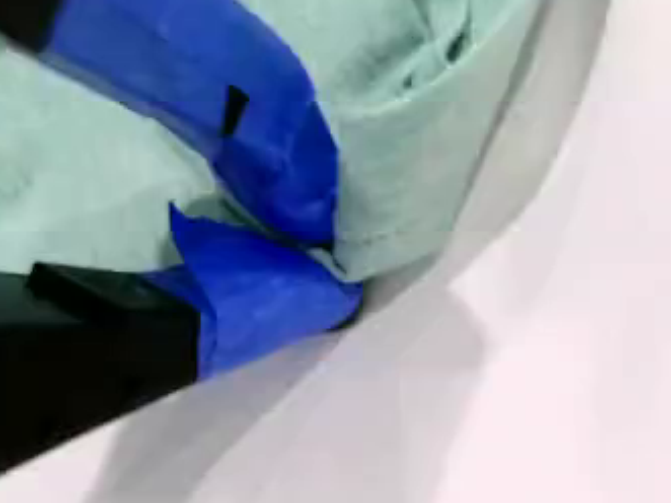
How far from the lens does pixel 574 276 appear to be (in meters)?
0.119

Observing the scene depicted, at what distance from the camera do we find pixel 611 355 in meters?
0.114

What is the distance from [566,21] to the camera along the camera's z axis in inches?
4.99

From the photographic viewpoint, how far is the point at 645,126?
11.7 cm

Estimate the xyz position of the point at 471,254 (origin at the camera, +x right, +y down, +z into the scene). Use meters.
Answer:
(0.021, 0.000, 0.130)

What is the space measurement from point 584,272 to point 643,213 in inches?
0.47

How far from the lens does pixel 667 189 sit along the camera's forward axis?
0.113 metres

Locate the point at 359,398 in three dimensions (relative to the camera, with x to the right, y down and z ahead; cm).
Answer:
(0.4, 2.6, 13.7)

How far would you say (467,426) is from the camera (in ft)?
0.410

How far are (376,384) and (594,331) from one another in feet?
0.122

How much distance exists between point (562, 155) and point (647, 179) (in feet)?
0.045

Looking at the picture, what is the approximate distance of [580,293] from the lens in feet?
0.387

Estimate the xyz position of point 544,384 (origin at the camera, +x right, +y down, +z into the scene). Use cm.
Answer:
(2.9, 2.1, 11.9)

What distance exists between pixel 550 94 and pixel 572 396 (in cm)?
4.9

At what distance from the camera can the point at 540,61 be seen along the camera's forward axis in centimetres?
12.8

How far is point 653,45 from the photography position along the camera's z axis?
0.118 m
